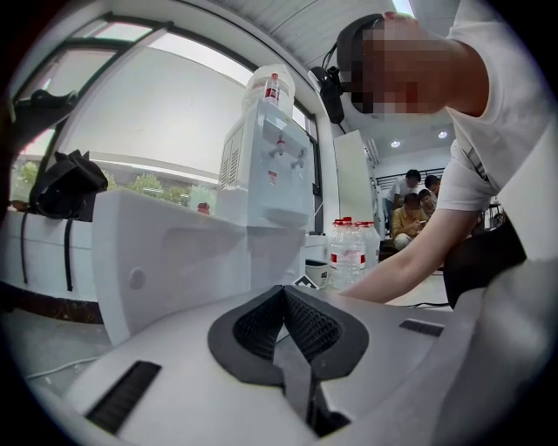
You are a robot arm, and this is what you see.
Q: What's the depth of the surface at (214, 144) in this frame (metres)?
A: 0.86 m
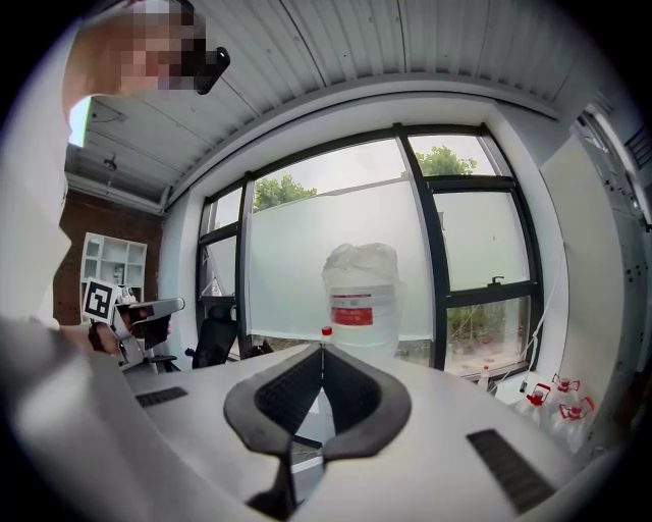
Q: What's the depth of the surface at (297, 156) in this frame (metres)?
A: 1.40 m
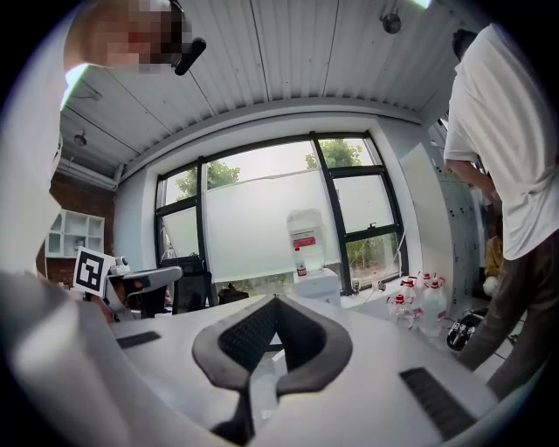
Q: What's the depth of the surface at (236, 159) in this frame (metres)?
A: 1.73 m
